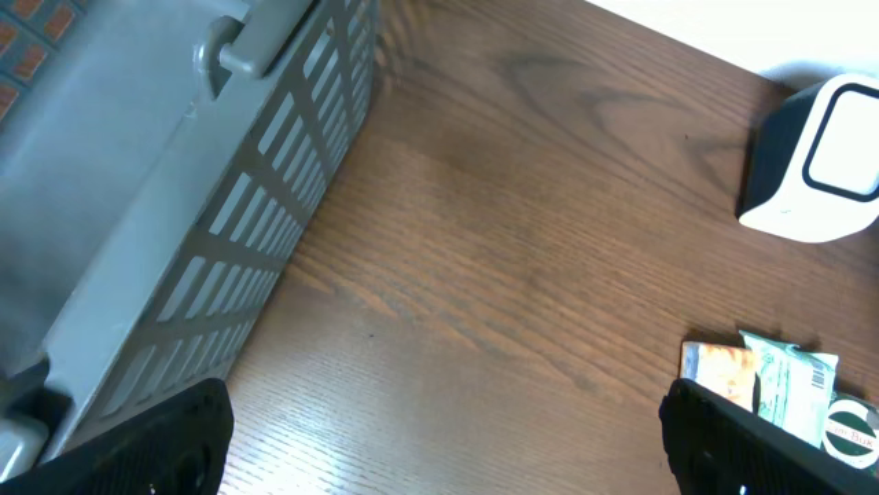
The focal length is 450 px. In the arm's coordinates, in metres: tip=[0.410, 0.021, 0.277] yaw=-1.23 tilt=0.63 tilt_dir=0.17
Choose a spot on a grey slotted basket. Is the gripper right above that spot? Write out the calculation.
Grey slotted basket: at (175, 322)
Spot straight below the gripper: (400, 344)
Gap right in the image ≈ -0.093 m
Gap up in the image ≈ 0.017 m
Image right, in the arm's axes = (cos(yaw), sin(yaw)) = (cos(-1.23), sin(-1.23)) = (0.334, -0.942)
Image up, in the arm's axes = (-sin(yaw), cos(yaw)) = (0.942, 0.334)
Move = gap right × image right + gap up × image up = -0.093 × (0.334, -0.942) + 0.017 × (0.942, 0.334) = (-0.015, 0.093) m
Target = tip + move = (0.410, 0.021) + (-0.015, 0.093) = (0.395, 0.114) m
Distance to move = √((-0.015)² + 0.093²) = 0.094 m
Lined up (within 0.02 m)? 0.094 ≥ 0.02, so no
